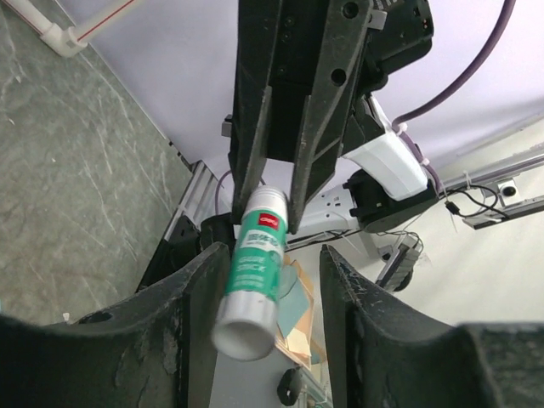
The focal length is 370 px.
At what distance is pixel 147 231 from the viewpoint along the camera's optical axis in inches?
25.45

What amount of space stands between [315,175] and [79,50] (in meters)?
0.570

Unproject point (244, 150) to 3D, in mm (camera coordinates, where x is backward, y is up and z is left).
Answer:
(-180, 26, 13)

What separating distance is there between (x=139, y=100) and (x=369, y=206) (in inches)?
21.00

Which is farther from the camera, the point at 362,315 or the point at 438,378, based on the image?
the point at 362,315

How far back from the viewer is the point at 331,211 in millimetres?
562

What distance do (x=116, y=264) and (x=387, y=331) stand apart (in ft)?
1.852

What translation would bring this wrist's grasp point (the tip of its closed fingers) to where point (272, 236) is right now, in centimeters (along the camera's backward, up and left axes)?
(0.8, 0.6, 0.1)

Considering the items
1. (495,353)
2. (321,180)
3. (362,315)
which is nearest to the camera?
(495,353)

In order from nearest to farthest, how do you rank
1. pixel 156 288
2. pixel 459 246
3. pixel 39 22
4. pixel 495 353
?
pixel 495 353
pixel 156 288
pixel 39 22
pixel 459 246

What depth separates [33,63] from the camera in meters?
0.558

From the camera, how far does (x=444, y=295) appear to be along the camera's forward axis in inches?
56.50

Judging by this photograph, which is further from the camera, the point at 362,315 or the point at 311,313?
the point at 311,313

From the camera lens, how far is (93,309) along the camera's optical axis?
50.3 cm

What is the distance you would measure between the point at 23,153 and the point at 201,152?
41.9 cm

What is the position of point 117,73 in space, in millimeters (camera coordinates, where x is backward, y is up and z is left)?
(-739, 258, 305)

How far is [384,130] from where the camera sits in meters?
0.368

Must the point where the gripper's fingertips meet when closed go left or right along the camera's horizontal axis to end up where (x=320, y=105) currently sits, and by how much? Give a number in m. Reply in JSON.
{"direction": "right", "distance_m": 0.023}

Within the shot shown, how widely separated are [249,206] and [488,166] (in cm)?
82.7

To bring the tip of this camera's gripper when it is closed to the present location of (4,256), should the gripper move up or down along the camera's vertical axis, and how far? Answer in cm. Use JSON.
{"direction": "down", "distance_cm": 4.1}

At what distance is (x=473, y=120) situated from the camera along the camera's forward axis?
0.821 meters

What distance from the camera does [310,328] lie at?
108.3 centimetres

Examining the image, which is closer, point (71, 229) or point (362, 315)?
point (362, 315)

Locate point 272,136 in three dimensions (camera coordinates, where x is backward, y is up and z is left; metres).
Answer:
(-0.228, 0.042, -0.001)

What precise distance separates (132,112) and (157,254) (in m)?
0.287

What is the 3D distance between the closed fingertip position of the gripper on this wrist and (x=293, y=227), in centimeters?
2.5

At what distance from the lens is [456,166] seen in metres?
0.901
